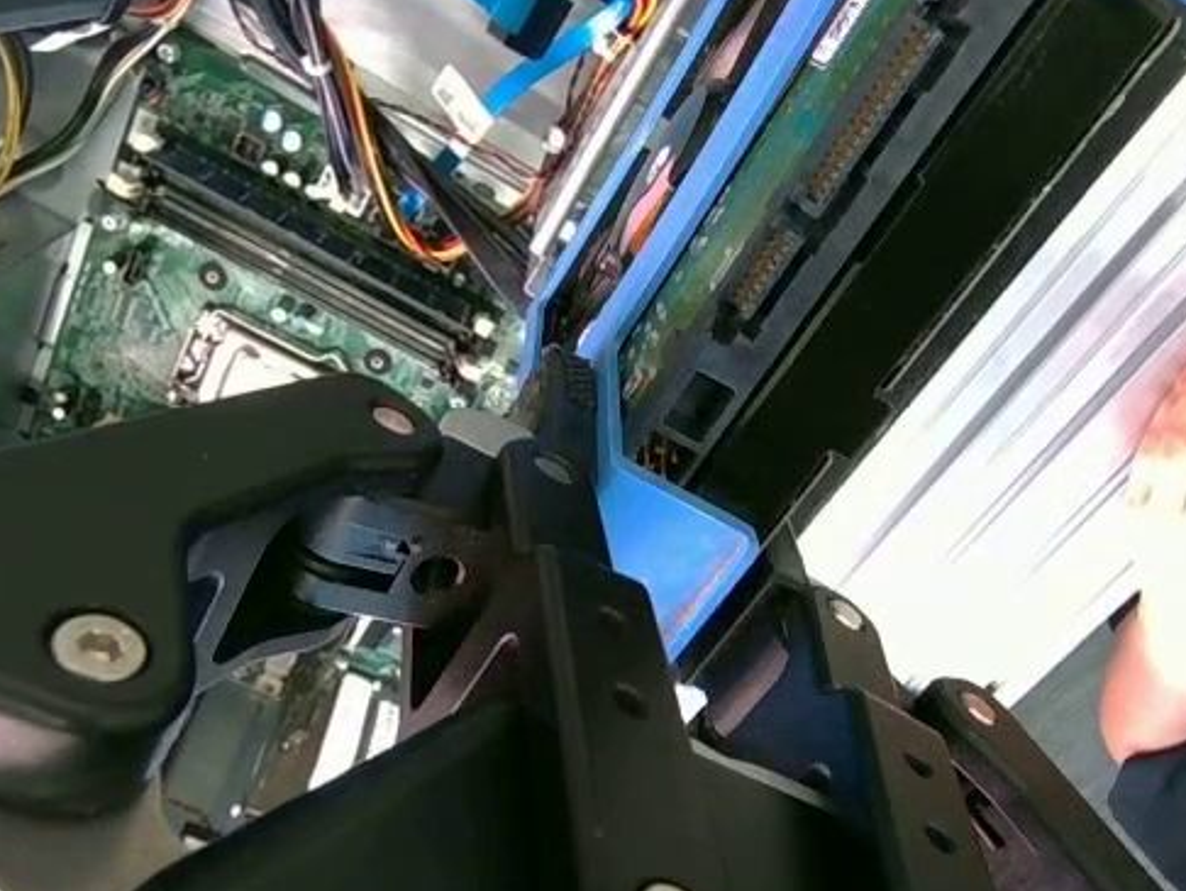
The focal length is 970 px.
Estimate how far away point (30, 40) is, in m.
0.28
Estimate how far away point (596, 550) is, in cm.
10.7
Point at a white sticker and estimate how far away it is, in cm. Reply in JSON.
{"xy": [467, 111], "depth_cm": 32.5}
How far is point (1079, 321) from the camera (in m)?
0.42
